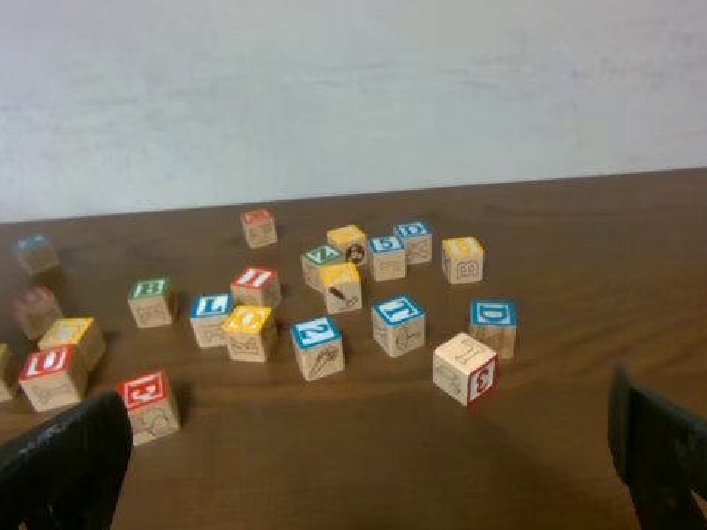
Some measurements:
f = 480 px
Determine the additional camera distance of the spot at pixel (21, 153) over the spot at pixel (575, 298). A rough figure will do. Approximately 18 cm
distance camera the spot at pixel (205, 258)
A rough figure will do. Approximately 50 cm
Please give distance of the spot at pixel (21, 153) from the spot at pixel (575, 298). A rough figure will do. Approximately 64 cm
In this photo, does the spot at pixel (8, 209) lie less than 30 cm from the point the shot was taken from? No
